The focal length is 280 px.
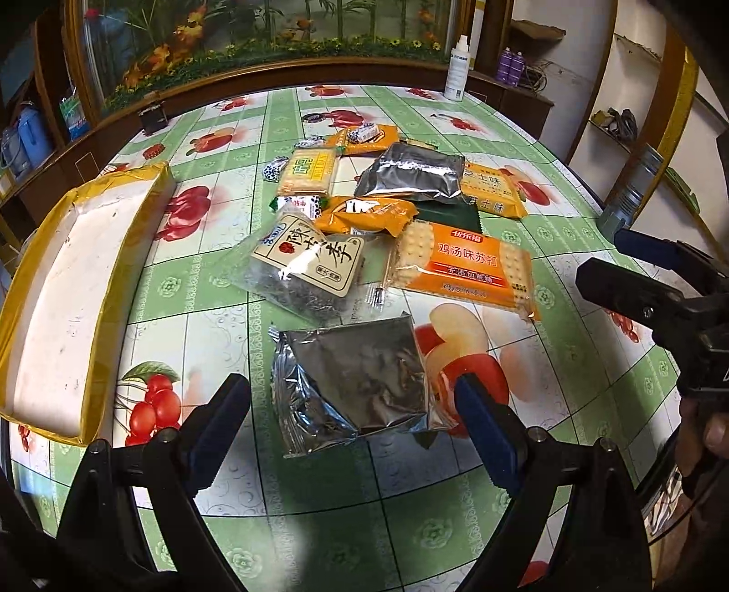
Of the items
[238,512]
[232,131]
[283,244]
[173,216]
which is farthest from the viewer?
[232,131]

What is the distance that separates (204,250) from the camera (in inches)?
8.31

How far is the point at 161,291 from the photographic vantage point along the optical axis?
0.19 metres

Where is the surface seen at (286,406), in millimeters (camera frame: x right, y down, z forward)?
(-30, 51, 124)

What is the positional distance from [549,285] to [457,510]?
0.634 ft

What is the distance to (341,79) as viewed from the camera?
0.97m

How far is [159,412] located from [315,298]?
0.416ft

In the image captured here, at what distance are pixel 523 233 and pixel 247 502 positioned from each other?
31.2 centimetres

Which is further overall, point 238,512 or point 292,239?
point 292,239

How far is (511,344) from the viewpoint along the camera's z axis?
17.1 centimetres

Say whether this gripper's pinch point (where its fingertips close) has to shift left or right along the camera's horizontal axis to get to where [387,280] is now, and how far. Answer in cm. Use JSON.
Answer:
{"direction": "right", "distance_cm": 2.6}

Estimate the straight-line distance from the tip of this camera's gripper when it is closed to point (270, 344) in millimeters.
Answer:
62

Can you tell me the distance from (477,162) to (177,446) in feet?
1.30

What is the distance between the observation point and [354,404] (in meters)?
0.12

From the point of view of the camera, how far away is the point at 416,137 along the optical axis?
0.34m

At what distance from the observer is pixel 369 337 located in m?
0.14

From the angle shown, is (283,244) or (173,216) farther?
(173,216)

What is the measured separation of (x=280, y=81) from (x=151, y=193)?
3.598 ft

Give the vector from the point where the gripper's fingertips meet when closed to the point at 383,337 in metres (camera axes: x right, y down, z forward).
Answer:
(0.017, -0.015, 0.015)

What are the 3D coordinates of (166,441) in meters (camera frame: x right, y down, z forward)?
(-0.056, 0.043, 0.064)

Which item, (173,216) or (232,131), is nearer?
(173,216)

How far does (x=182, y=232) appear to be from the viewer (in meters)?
0.22

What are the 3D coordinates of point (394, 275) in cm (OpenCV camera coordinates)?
(2.9, -1.6, 18.7)

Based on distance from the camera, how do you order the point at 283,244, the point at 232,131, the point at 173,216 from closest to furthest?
the point at 283,244
the point at 173,216
the point at 232,131

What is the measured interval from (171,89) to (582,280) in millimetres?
1429

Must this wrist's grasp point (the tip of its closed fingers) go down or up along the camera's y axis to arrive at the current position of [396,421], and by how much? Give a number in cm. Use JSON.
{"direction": "down", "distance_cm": 2.3}

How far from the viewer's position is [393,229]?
0.18m
